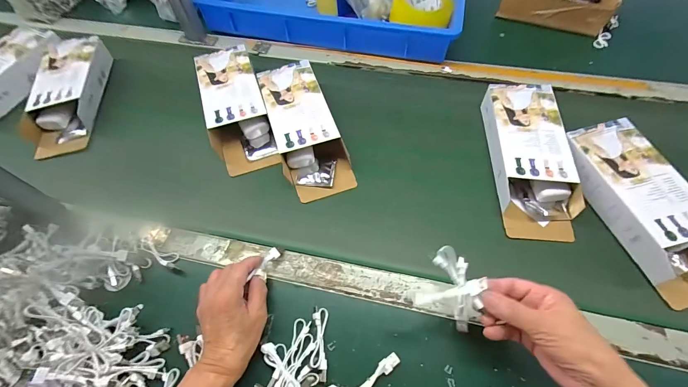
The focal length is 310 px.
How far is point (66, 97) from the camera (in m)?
0.568
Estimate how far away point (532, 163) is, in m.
0.455
